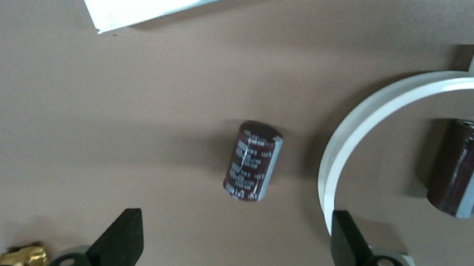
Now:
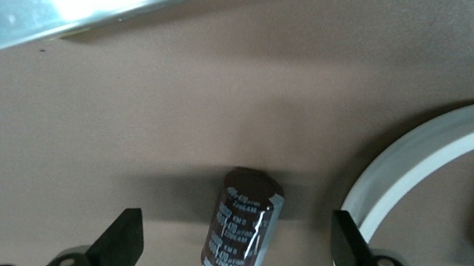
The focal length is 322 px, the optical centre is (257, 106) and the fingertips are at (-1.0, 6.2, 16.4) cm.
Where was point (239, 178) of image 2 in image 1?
[251, 125]
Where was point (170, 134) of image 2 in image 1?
[202, 96]
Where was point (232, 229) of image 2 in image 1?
[247, 158]
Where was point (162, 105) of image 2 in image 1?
[197, 75]
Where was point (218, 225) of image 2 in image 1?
[237, 157]
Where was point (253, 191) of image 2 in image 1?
[262, 132]
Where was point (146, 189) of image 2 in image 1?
[183, 138]
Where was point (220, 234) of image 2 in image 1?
[238, 163]
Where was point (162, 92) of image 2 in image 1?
[197, 65]
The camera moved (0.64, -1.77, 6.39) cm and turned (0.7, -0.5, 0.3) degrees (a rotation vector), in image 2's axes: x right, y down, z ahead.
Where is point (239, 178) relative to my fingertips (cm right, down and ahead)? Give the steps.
Same point in image 1: (251, 125)
Lens distortion: small
With the camera's turn undone = (251, 125) rotated by (-0.7, 0.5, -0.3) degrees = (254, 129)
Disparity in y = 129 - 178 = -49 px
Pixels from centre = 129 - 106 = 23 px
Depth = (focal length × move down - pixels from centre × move ahead) / disparity = (322 × (-1.77) - 23 × 6.39) / (-49) = (-569.94 - 146.97) / (-49) = -716.91 / (-49) = 14.6 cm
Right of the camera = (x - centre x) × depth / focal length = (239 - 257) × 14.6 / 322 = -0.8 cm
Down from the camera = (y - centre y) × depth / focal length = (178 - 106) × 14.6 / 322 = 3.3 cm
Offset = (right, down, depth) - fingertips = (-0.8, 3.3, 14.6) - (-1.0, 6.2, 16.4) = (0.2, -2.9, -1.8) cm
Between the fingers? no
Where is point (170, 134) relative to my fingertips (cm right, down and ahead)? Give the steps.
Same point in image 1: (202, 96)
Lens distortion: small
With the camera's turn undone = (202, 96) rotated by (-0.7, 0.5, -0.3) degrees = (205, 100)
Disparity in x = 205 - 170 = 35 px
Pixels from centre = 205 - 257 = -52 px
Depth = (focal length × move right - pixels from centre × move ahead) / disparity = (322 × 0.64 - (-52) × 6.39) / 35 = (206.08 - (-332.28)) / 35 = 538.36 / 35 = 15.4 cm
Right of the camera = (x - centre x) × depth / focal length = (170 - 257) × 15.4 / 322 = -4.2 cm
Down from the camera = (y - centre y) × depth / focal length = (134 - 106) × 15.4 / 322 = 1.3 cm
Offset = (right, down, depth) - fingertips = (-4.2, 1.3, 15.4) - (-1.0, 6.2, 16.4) = (-3.2, -4.9, -1.0) cm
Between the fingers? no
